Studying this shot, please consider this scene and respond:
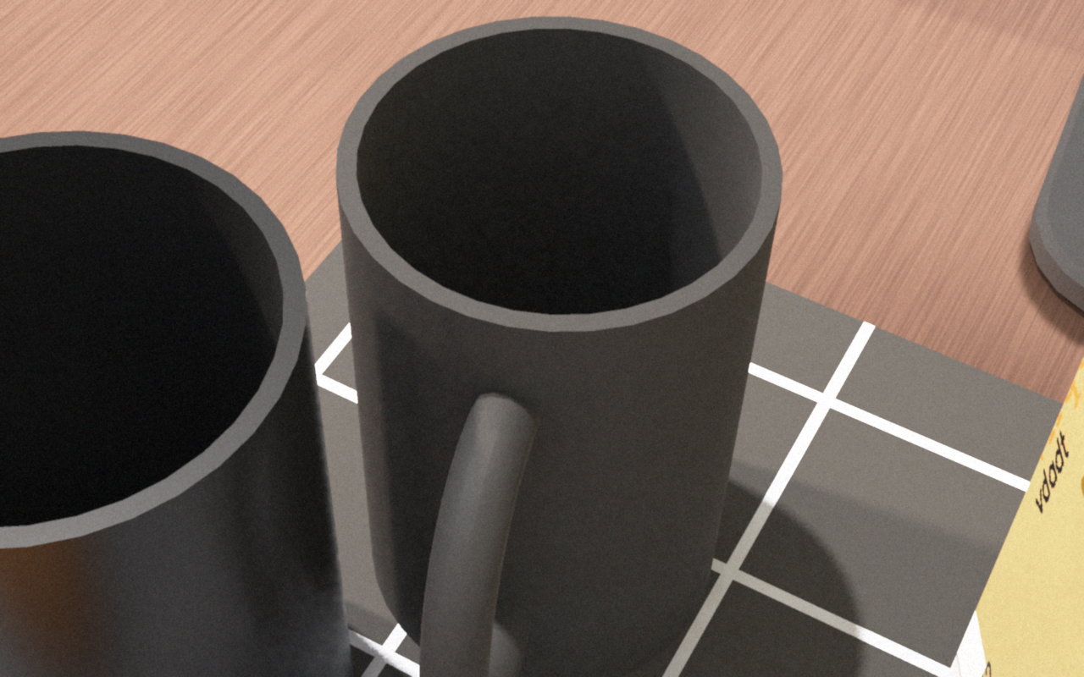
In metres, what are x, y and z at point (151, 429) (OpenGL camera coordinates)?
(-0.068, -0.016, -0.295)

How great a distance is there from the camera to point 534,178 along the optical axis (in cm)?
29.7

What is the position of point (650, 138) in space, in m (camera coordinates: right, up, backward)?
(0.018, 0.033, -0.284)

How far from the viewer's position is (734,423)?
0.919ft

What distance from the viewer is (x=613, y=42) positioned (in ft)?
0.893

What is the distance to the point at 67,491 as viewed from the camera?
30.2 centimetres

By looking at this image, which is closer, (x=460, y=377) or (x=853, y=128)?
(x=460, y=377)

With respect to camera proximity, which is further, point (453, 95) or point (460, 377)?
point (453, 95)

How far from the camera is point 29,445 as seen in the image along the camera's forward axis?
0.945 feet

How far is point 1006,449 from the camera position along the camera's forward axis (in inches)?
13.70

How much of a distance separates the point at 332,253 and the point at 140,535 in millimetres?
177

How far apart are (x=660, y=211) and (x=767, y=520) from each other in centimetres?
7.5

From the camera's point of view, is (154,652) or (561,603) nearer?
(154,652)

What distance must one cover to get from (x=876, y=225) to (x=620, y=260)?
3.96 inches

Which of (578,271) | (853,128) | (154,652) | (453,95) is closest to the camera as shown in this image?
(154,652)

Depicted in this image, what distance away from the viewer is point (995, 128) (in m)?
0.409

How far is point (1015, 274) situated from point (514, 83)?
0.151 metres

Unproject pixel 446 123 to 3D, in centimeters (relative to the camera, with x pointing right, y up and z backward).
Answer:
(-1.6, 3.5, -28.0)

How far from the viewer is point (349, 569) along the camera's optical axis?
326mm

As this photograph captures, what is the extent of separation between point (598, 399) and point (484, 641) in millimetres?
38

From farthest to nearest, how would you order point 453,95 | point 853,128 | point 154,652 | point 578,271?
point 853,128 → point 578,271 → point 453,95 → point 154,652

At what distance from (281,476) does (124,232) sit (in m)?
0.054

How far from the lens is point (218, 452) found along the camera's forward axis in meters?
0.209
